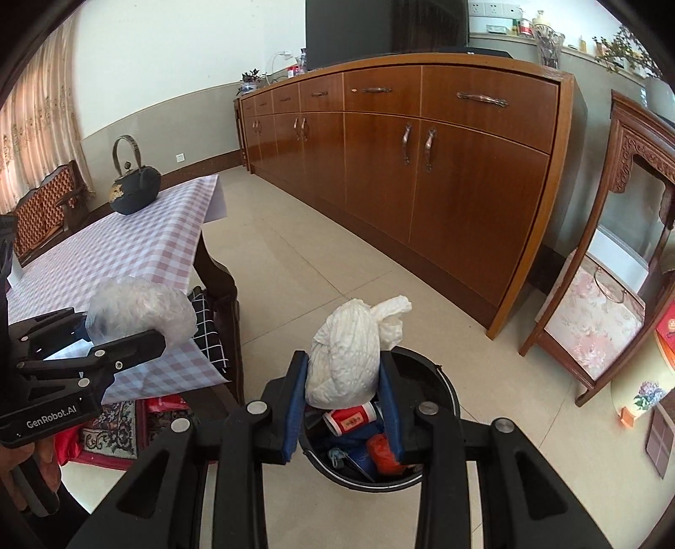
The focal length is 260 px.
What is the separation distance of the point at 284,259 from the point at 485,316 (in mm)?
783

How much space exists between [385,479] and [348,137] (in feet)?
3.46

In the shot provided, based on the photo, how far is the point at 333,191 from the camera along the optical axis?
1.14m

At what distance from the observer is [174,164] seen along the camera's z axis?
2.03 metres

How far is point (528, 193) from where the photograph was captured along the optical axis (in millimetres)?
440

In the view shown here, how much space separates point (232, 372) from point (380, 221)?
2.397ft

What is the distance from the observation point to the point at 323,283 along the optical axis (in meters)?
0.92

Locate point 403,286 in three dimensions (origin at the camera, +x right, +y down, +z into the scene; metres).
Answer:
(0.219, -0.018, 0.893)

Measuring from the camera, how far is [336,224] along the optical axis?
1253 millimetres

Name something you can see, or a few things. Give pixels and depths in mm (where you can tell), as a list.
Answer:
- tied white bag [346,359]: 99 mm
- clear bag [139,308]

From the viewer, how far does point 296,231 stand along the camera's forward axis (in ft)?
3.99

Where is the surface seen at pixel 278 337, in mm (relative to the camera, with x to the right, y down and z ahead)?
(-184, 136, 746)

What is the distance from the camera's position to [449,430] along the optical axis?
63 mm

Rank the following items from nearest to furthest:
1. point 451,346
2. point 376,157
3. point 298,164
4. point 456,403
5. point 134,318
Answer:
1. point 134,318
2. point 456,403
3. point 451,346
4. point 376,157
5. point 298,164

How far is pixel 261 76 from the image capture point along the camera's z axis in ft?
5.80

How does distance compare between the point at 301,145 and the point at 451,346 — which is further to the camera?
the point at 301,145

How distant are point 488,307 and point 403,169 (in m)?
0.50

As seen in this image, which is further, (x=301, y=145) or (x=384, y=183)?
(x=301, y=145)
